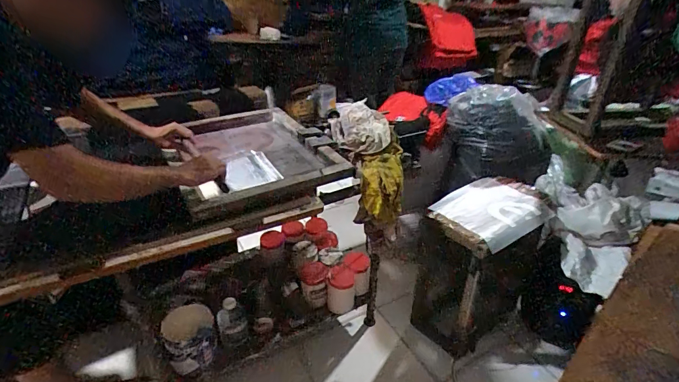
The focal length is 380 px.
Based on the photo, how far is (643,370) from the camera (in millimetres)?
1057

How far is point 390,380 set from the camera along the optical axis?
143.7 centimetres

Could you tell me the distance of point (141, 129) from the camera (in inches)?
46.98

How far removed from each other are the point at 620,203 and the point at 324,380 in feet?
4.18

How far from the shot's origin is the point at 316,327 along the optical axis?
1.47m

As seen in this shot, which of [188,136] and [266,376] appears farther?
[266,376]

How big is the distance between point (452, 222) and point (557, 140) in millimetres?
1469

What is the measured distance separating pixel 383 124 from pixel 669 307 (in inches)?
37.74

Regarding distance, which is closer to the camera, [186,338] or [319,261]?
[186,338]

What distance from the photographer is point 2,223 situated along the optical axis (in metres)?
0.83

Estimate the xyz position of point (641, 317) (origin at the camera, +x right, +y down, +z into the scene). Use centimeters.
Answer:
(83.7, 35.1, 104.4)

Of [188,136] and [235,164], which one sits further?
[235,164]

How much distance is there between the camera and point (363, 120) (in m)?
1.42

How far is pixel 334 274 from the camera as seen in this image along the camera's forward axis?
1.43m

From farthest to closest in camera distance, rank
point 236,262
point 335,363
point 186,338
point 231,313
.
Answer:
point 236,262 > point 335,363 > point 231,313 > point 186,338

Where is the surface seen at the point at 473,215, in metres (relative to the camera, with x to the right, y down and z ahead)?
(0.471, 0.085, 1.325)

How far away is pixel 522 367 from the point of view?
4.709ft

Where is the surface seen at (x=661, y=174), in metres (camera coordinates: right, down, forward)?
(0.897, -0.045, 1.048)

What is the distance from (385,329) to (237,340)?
0.63 metres

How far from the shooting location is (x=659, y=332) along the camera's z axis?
1020mm

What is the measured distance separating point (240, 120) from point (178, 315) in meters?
0.81

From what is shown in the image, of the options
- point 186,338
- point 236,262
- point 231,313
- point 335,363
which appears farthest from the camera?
point 236,262

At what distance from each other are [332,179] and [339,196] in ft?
0.27
